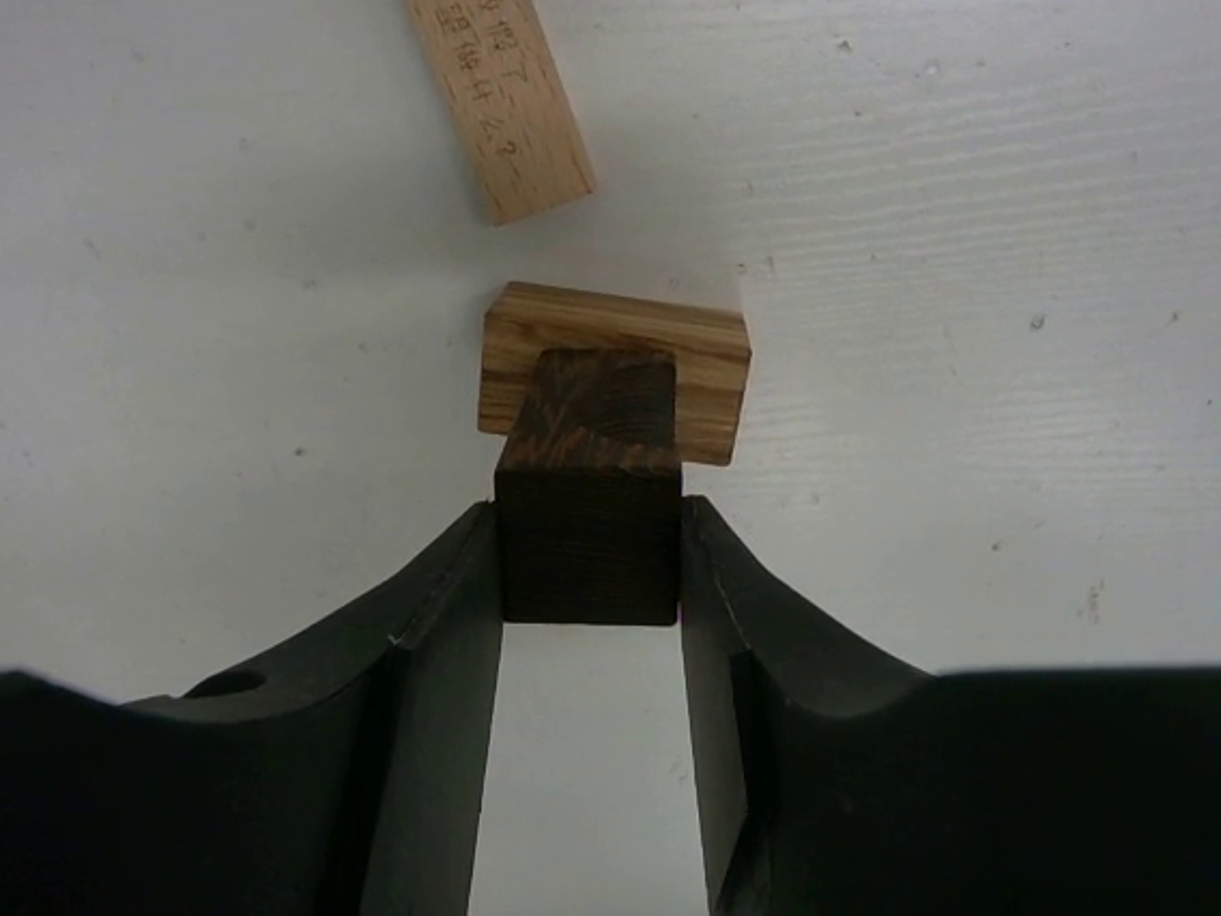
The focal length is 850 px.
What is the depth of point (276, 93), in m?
0.199
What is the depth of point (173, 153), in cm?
20.6
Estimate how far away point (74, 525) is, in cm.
24.9
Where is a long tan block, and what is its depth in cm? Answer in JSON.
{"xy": [480, 48], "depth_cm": 18.0}
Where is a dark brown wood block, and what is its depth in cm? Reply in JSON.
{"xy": [587, 499], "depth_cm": 13.7}
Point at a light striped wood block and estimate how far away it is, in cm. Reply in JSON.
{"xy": [721, 362], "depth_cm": 18.7}
